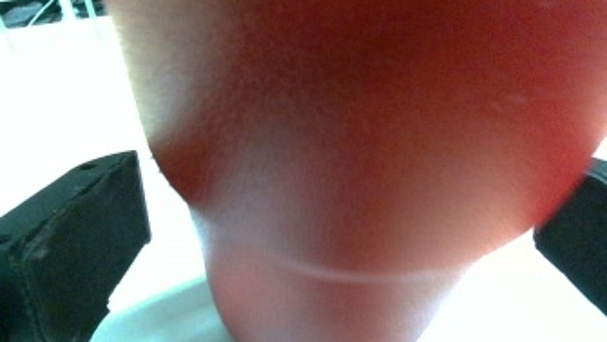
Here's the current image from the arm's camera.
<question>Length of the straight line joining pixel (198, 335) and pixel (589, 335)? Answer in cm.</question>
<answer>13.1 centimetres</answer>
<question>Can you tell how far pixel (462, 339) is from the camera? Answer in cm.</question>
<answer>12.5 centimetres</answer>
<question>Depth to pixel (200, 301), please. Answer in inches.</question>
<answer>5.0 inches</answer>
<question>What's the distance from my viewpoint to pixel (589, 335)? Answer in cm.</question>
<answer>13.1 centimetres</answer>
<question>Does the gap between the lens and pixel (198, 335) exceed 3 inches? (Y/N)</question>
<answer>Y</answer>
